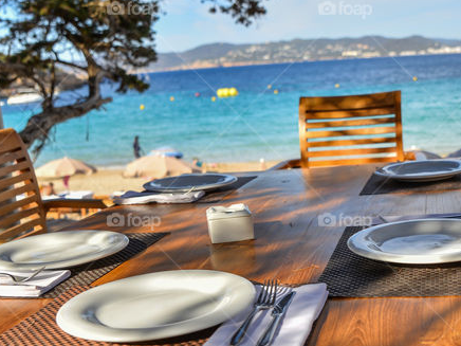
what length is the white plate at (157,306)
11.5 in
